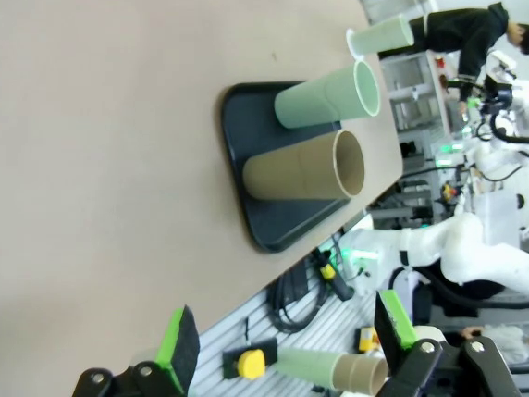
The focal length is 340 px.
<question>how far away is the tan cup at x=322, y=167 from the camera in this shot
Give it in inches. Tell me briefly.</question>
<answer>15.2 in, roughly.</answer>
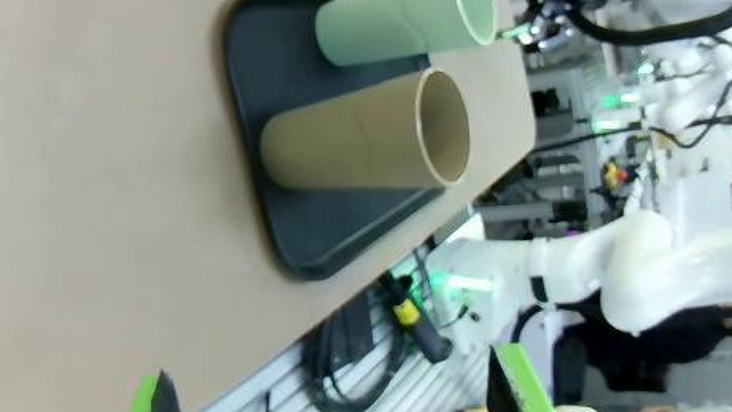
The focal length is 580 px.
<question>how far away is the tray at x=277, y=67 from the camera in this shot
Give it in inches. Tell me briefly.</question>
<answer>20.2 in, roughly.</answer>
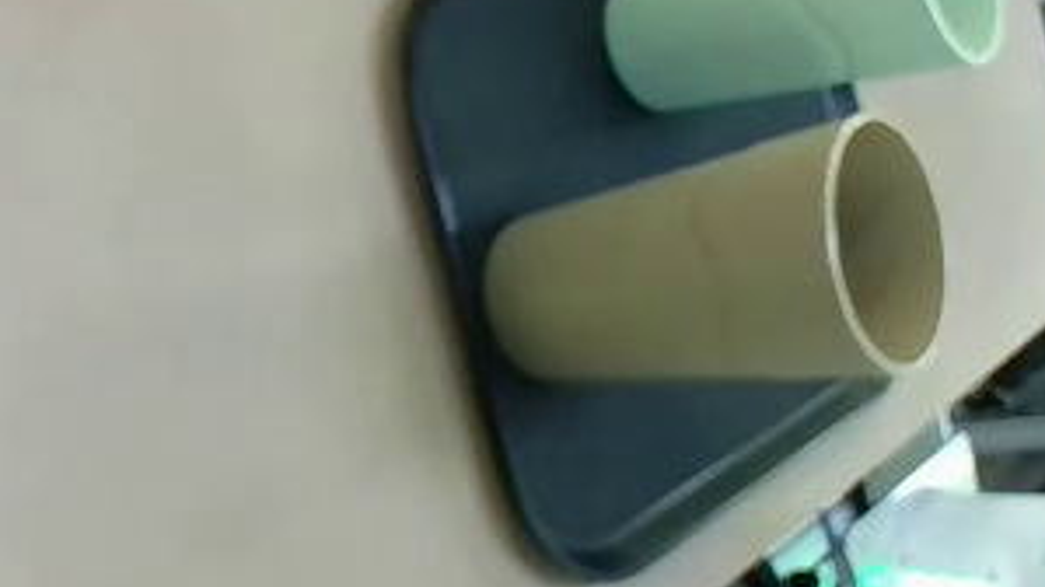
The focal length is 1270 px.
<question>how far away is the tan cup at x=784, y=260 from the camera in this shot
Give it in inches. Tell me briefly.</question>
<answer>15.1 in, roughly.</answer>
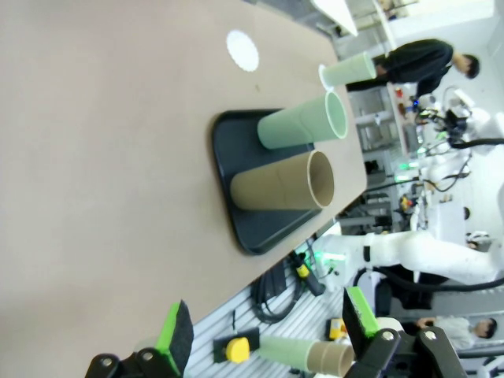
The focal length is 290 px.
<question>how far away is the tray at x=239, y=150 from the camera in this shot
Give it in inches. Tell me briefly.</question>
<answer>20.2 in, roughly.</answer>
